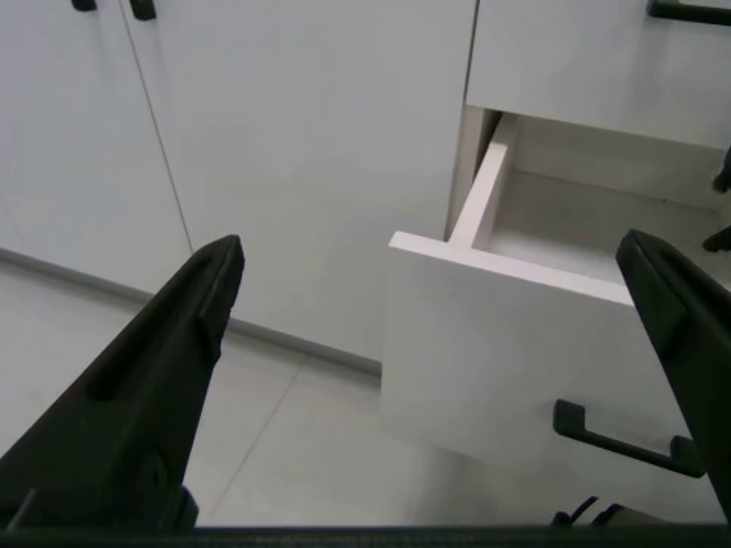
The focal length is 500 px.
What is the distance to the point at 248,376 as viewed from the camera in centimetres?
84.6

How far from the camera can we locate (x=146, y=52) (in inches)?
22.81

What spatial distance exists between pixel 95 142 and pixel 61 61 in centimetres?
10.2

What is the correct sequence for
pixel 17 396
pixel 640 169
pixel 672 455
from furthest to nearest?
1. pixel 17 396
2. pixel 640 169
3. pixel 672 455

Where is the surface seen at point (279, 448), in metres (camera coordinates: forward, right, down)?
(0.759, -0.129, 0.263)

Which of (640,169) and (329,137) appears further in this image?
(640,169)

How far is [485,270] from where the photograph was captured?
12.19 inches

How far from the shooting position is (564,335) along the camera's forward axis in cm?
31.4

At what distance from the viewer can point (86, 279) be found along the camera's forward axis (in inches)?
38.41

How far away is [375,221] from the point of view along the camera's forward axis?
23.79 inches

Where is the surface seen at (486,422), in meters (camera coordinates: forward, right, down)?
(0.394, 0.097, 0.120)

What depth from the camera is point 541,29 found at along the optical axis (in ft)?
1.390

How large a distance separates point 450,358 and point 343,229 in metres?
0.303

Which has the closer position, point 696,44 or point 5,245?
point 696,44

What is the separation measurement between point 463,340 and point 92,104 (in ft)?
1.884

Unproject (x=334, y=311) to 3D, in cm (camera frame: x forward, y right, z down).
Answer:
(72.3, -4.4, 5.4)

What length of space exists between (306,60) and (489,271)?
1.078ft

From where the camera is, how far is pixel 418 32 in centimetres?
46.2

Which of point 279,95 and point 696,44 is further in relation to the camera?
point 279,95

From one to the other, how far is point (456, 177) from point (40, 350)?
0.781m

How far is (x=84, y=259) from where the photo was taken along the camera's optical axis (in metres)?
0.862

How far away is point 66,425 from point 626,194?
731 mm

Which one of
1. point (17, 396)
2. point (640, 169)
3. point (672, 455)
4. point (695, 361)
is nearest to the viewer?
point (695, 361)
